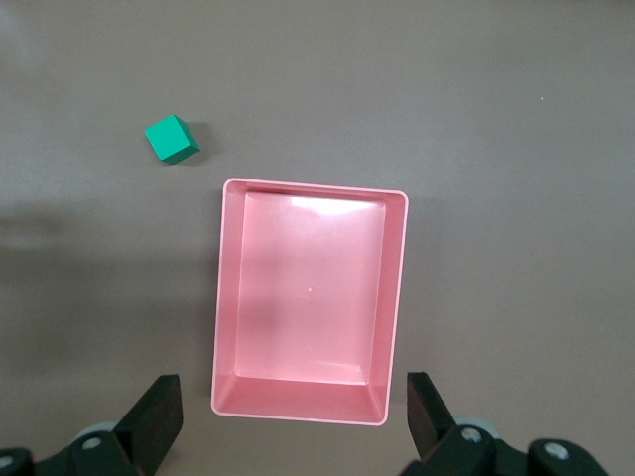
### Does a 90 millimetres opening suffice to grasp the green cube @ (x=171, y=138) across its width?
yes

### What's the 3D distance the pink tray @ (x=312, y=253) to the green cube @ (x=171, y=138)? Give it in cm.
approx. 26.8 centimetres

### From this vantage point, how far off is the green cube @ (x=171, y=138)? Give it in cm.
approx. 54.7 centimetres

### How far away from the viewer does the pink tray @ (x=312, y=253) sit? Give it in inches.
approx. 24.0 inches

